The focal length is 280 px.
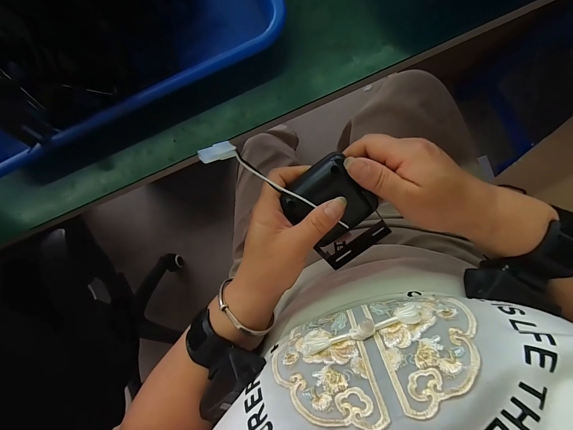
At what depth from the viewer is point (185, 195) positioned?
123.7cm

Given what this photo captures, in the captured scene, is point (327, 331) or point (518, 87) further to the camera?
point (518, 87)

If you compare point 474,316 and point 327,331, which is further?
point 327,331

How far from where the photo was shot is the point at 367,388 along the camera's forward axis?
157 millimetres

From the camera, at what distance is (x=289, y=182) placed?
24.7cm

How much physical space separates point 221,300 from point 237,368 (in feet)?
0.187

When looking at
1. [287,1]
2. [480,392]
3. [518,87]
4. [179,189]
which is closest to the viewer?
[480,392]

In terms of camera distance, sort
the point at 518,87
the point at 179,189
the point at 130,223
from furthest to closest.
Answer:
the point at 179,189 > the point at 130,223 > the point at 518,87

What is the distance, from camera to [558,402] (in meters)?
0.132

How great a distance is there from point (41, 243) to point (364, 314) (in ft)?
2.035

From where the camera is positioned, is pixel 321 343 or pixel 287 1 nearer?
pixel 321 343

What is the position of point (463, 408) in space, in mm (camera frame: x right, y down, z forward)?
(86, 94, 135)

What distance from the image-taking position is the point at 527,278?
217 millimetres

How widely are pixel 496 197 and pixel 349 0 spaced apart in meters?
0.209

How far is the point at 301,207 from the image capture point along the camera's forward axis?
0.232 metres

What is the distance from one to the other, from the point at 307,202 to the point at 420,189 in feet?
0.281

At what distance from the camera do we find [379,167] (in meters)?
0.210

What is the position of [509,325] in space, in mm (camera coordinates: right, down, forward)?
(130, 64, 162)

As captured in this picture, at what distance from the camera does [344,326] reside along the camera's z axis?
0.665 feet

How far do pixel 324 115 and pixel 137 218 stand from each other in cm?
82.1

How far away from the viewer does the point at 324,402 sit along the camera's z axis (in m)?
0.154

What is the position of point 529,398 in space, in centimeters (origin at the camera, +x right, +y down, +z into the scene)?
(11.8, 8.9, 13.4)

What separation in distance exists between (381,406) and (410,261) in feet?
0.586
